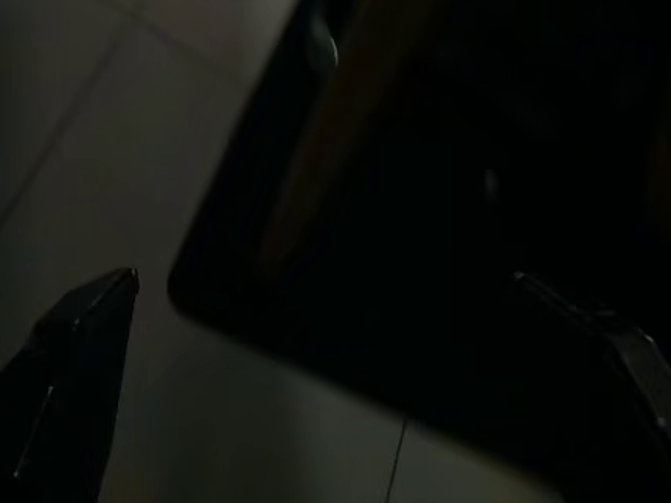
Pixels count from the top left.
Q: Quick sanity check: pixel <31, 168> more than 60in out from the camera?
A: no
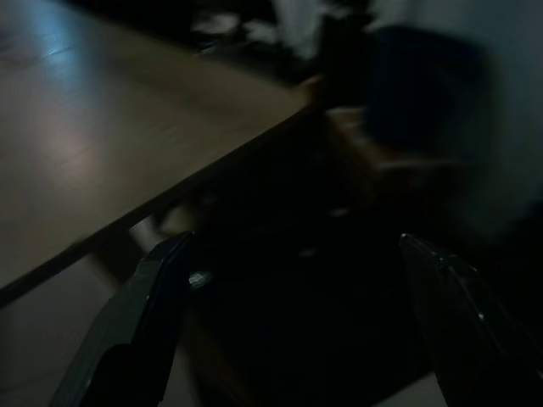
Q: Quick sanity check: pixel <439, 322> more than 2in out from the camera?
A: yes
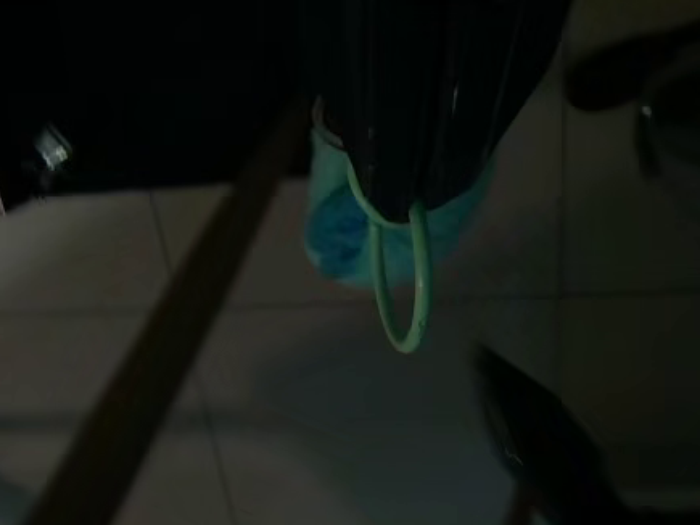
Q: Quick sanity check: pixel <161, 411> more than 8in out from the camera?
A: yes
